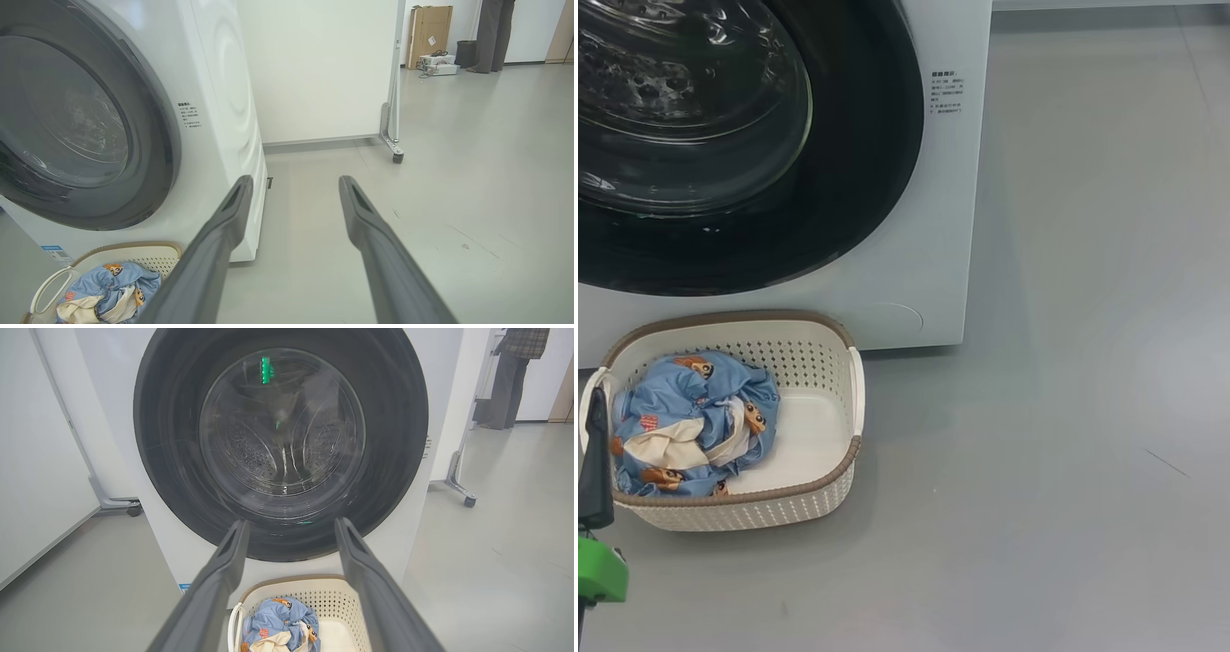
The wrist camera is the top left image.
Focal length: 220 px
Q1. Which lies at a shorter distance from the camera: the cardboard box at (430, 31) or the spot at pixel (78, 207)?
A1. spot at pixel (78, 207)

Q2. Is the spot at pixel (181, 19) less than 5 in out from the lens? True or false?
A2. false

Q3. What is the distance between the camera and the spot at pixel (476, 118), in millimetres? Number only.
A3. 1250

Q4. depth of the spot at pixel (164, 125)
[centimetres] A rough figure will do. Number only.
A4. 35

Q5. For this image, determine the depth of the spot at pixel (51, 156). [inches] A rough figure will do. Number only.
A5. 18

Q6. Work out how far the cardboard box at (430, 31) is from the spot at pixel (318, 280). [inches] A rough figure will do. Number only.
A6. 118

